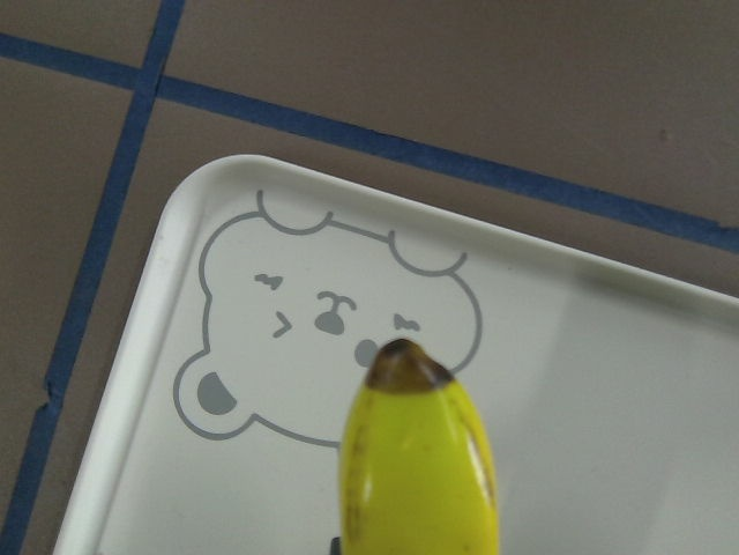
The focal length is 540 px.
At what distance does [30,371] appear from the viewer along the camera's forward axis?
0.22 m

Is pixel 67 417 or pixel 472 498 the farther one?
pixel 67 417

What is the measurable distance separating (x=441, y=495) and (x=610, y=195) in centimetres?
13.7

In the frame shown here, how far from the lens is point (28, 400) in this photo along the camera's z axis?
21.7 centimetres

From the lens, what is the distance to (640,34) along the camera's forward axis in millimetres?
211

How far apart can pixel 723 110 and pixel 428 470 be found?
0.18 metres

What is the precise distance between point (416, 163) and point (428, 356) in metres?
0.08

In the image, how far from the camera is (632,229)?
0.21 meters

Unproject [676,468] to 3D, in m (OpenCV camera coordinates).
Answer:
(0.113, 0.069, 0.197)

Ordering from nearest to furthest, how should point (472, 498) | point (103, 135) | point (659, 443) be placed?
point (472, 498) → point (659, 443) → point (103, 135)

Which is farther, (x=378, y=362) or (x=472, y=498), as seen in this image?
(x=378, y=362)

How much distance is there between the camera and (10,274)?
221 millimetres

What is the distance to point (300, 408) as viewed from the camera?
0.682ft

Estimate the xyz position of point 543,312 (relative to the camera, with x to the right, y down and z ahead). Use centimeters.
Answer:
(6.6, 1.2, 20.4)

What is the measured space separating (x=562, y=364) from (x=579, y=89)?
10.8 centimetres

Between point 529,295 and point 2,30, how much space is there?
248mm

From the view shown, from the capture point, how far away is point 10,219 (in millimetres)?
223

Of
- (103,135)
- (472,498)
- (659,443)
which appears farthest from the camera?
(103,135)

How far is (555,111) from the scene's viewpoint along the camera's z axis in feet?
0.69

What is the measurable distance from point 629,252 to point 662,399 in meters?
0.06

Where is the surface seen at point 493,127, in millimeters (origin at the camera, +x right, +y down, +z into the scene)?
(49, -60, 212)

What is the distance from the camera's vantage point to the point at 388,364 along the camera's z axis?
0.17m
